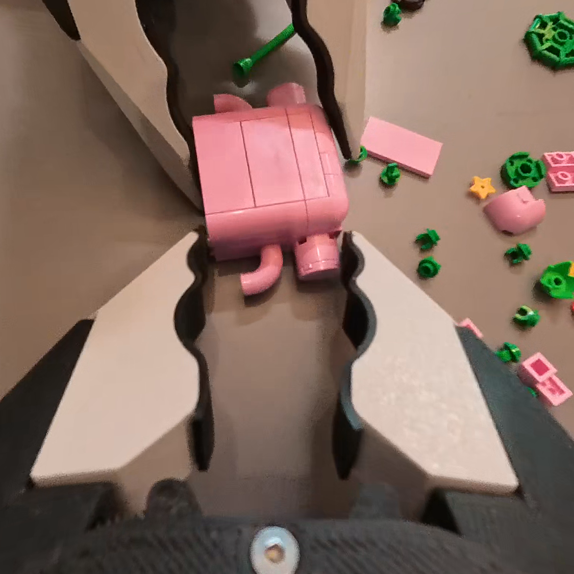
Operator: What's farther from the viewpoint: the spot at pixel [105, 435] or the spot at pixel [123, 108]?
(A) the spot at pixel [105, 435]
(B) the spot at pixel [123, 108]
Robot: (B)
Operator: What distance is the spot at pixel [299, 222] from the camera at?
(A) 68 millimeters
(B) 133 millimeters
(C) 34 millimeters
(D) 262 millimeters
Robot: (B)
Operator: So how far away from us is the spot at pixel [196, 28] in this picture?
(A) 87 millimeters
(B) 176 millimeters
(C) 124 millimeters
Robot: (B)
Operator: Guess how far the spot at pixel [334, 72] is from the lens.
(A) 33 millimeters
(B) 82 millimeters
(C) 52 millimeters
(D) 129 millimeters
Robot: (D)
